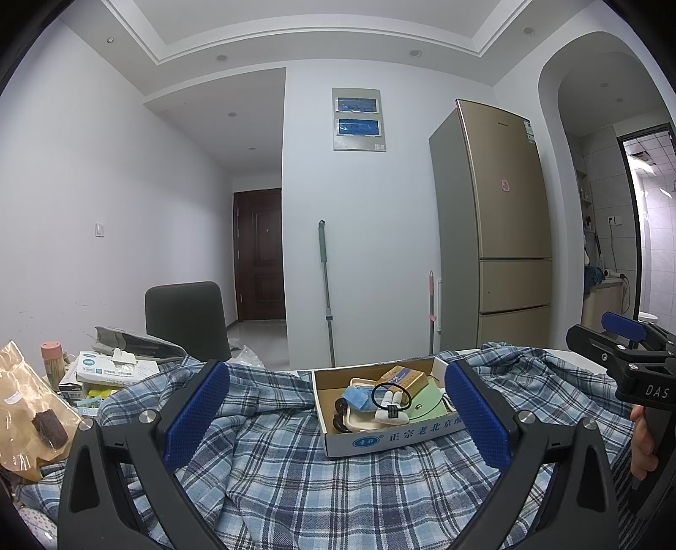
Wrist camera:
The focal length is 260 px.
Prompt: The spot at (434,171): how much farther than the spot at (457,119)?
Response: 16.9 inches

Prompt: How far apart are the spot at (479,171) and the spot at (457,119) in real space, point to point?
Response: 12.5 inches

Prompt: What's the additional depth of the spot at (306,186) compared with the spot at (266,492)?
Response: 49.5 inches

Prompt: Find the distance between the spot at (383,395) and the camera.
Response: 13.4 inches

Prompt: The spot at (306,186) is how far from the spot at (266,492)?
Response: 58.9 inches

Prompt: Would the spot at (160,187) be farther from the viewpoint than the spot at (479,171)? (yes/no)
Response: Yes

